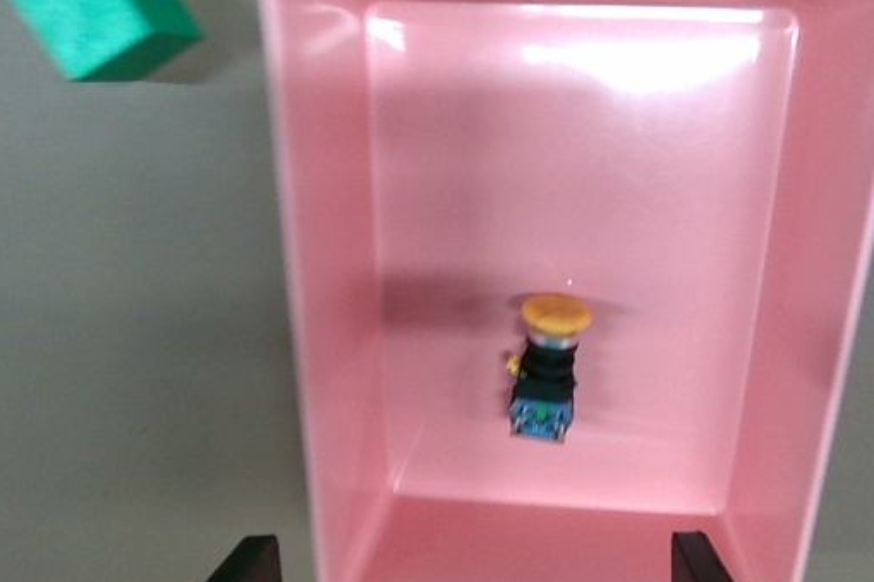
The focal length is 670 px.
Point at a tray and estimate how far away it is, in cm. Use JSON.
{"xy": [852, 232], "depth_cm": 27.5}
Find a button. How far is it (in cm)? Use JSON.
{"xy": [546, 361], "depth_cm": 36.7}
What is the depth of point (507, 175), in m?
0.363
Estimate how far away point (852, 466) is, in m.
0.411
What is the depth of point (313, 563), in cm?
46.3
